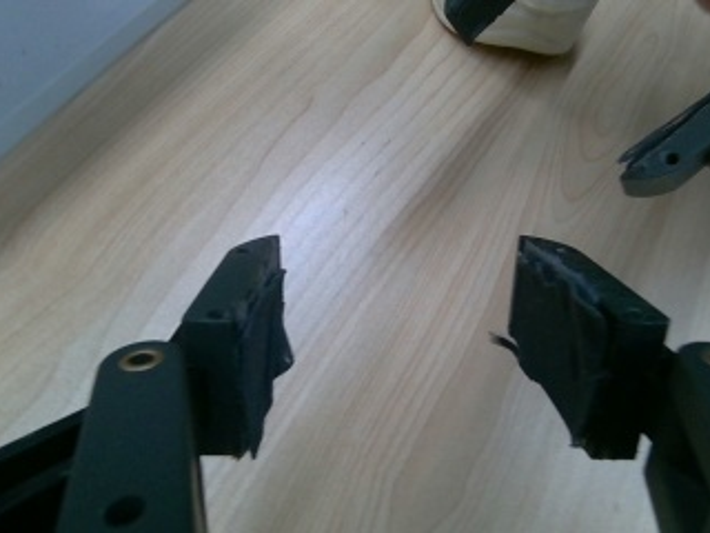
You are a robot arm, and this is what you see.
Could you estimate how far the spot at 546,398 is from the camera?
Estimated at 18.7 cm.

Camera distance of the spot at 14,347?
About 16.4 cm.

In the actual world, the spot at 546,398 is how far from the spot at 668,61?
Estimated: 23.4 cm.

camera distance: the spot at 34,349 less than the spot at 1,103?
yes

I need the actual distance from the spot at 209,440 to the spot at 220,396, not the on-screen one.
Best guess: 0.9 cm.

Is the spot at 209,440 in excess of 18 cm from the lens?
no

Of the spot at 668,61 and the spot at 220,396, which is a longer way from the camera?
The spot at 668,61, by depth.

